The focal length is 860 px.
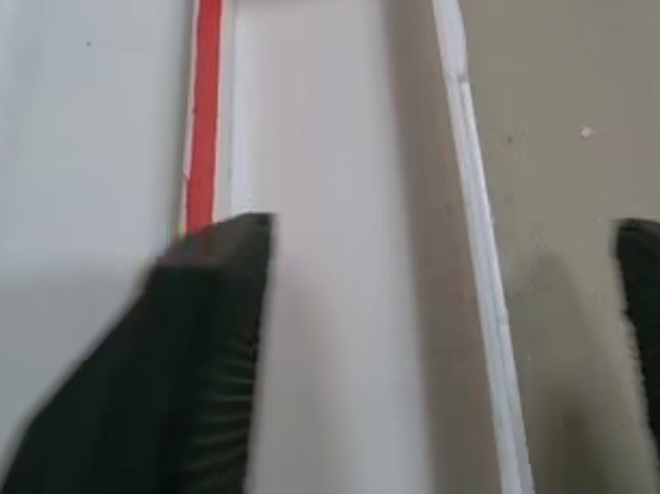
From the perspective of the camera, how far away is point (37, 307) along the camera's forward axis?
13.2cm

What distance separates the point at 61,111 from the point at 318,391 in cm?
7.2

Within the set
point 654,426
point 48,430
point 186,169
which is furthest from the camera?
point 186,169

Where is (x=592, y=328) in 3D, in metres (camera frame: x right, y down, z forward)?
(0.035, 0.011, 0.115)

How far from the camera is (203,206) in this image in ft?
0.422

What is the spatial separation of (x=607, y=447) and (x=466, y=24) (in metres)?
0.077

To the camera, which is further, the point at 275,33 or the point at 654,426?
the point at 275,33

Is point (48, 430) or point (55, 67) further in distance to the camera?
point (55, 67)

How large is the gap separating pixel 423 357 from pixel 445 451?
1.3 cm

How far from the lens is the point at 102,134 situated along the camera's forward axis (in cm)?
14.8

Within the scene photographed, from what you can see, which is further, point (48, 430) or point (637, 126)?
point (637, 126)

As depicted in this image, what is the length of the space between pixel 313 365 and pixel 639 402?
43 millimetres

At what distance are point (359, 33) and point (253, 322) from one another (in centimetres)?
6.9

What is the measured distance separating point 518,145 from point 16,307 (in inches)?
3.19

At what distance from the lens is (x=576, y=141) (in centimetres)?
13.2

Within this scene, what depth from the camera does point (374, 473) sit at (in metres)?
0.111

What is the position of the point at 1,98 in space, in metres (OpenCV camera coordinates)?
(-0.059, -0.027, 0.156)

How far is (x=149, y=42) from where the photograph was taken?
157 mm

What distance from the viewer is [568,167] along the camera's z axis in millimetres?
129

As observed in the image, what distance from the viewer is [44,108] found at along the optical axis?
154 mm

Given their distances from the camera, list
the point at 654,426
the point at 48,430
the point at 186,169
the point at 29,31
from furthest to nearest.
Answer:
the point at 29,31 → the point at 186,169 → the point at 654,426 → the point at 48,430

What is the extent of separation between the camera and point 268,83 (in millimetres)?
147

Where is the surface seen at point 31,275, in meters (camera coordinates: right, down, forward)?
(-0.046, 0.004, 0.136)
